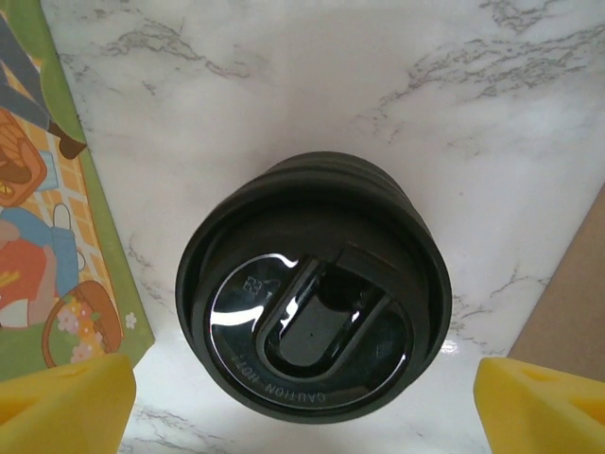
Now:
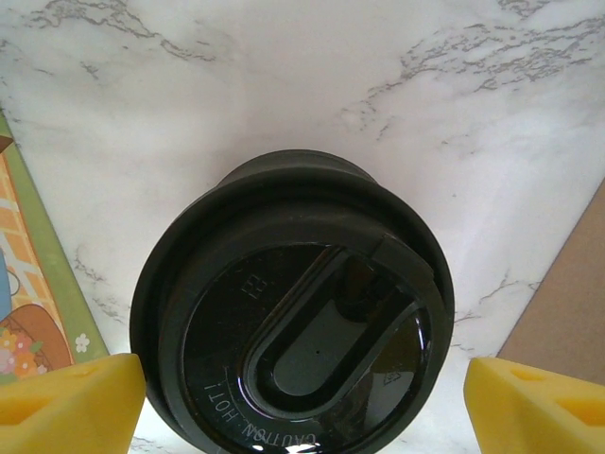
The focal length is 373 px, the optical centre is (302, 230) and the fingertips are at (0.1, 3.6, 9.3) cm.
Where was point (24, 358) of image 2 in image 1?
[85, 324]
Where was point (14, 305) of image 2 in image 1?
[80, 279]
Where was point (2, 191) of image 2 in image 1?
[76, 186]
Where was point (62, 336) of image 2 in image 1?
[115, 311]
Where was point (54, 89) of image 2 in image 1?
[120, 104]
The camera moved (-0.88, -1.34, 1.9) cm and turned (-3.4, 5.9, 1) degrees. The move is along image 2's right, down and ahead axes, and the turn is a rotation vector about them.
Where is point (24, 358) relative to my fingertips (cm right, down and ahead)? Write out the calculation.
In image 1: (85, 324)
Lens distortion: small
Corrected for the turn = (85, 324) rotated by (3.4, -5.9, -1) degrees = (35, 311)
Shift in y = 311 - 358 = -47 px
Pixels from centre = 311 - 230 = 81 px
Depth = (focal length * move down - pixels from centre * move ahead) / shift = (373 * (-1.34) - 81 * 1.9) / (-47) = (-499.82 - 153.9) / (-47) = -653.72 / (-47) = 13.9 cm
Right of the camera ~ -10.5 cm
Down from the camera ~ 4.9 cm
From the fingertips = (right, down, depth) - fingertips = (-10.5, 4.9, 13.9) - (0.1, 3.6, 9.3) = (-10.6, 1.3, 4.6) cm
Between the fingers? no
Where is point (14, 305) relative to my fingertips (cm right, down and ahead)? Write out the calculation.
In image 1: (80, 279)
Lens distortion: small
Corrected for the turn = (80, 279) rotated by (3.4, -5.9, -1) degrees = (27, 264)
Shift in y = 264 - 305 = -41 px
Pixels from centre = 264 - 230 = 34 px
Depth = (focal length * move down - pixels from centre * move ahead) / shift = (373 * (-1.34) - 34 * 1.9) / (-41) = (-499.82 - 64.6) / (-41) = -564.42 / (-41) = 13.8 cm
Right of the camera = (x - centre x) * depth / focal length = (14 - 302) * 13.8 / 373 = -10.7 cm
Down from the camera = (y - centre y) * depth / focal length = (305 - 230) * 13.8 / 373 = 2.8 cm
From the fingertips = (right, down, depth) - fingertips = (-10.7, 2.8, 13.8) - (0.1, 3.6, 9.3) = (-10.8, -0.8, 4.5) cm
Between the fingers? no
